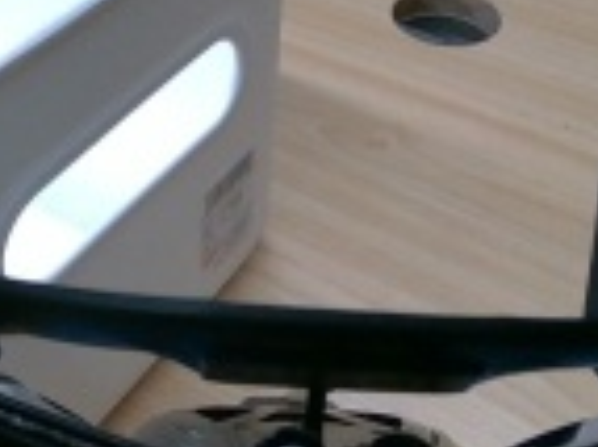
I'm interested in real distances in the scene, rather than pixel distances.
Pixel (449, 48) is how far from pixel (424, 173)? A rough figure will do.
about 8 centimetres
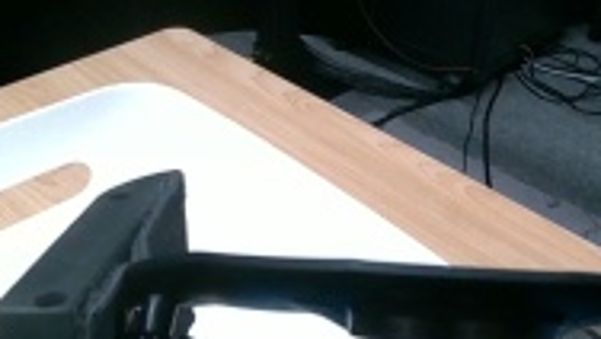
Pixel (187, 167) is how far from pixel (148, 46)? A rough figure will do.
about 39 centimetres
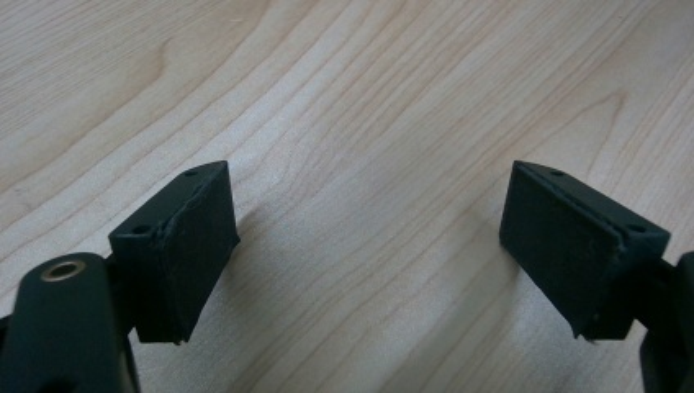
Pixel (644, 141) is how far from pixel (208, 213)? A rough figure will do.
about 14 centimetres
